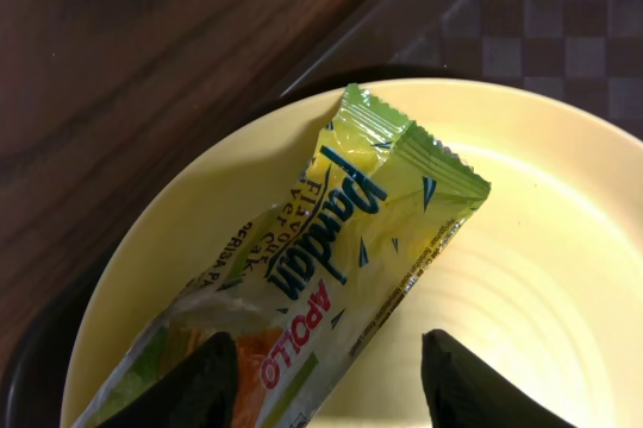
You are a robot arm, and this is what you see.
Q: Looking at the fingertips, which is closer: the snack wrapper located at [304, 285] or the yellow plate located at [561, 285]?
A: The snack wrapper
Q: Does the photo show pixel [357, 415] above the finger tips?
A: No
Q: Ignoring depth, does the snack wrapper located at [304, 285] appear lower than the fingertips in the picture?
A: No
